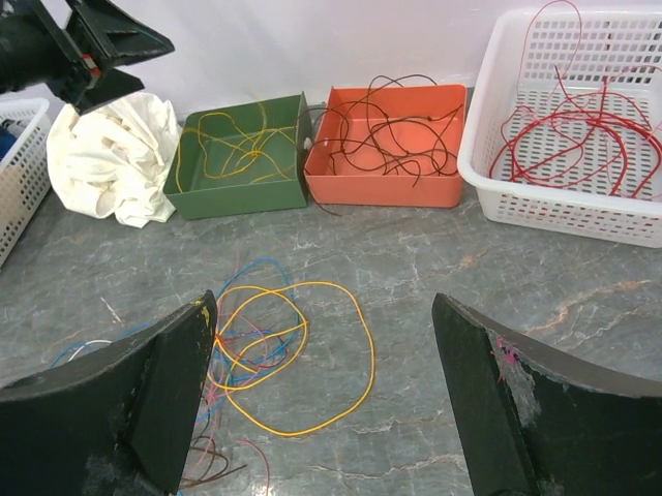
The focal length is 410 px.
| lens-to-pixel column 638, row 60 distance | 54.8 cm |
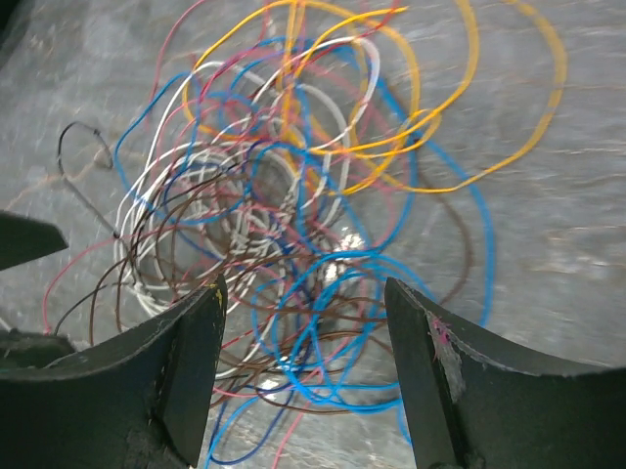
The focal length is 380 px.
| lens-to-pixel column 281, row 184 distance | 24.8 cm |
